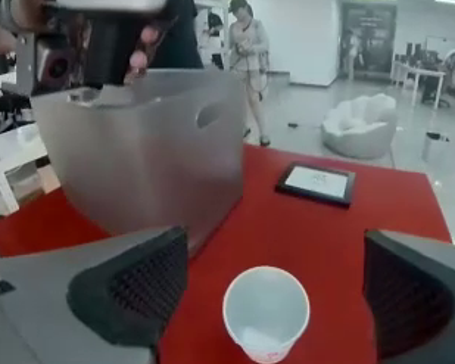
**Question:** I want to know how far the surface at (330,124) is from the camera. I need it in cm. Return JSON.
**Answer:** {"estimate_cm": 221.3}

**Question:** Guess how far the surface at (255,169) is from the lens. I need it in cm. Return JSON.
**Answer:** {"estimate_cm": 55.1}

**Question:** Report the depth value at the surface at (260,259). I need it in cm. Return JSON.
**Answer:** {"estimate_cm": 34.5}

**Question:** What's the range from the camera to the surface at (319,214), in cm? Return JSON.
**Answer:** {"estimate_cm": 39.8}

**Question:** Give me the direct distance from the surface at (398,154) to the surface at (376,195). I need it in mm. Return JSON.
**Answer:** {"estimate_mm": 2218}

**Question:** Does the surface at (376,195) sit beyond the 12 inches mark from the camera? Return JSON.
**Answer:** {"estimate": true}

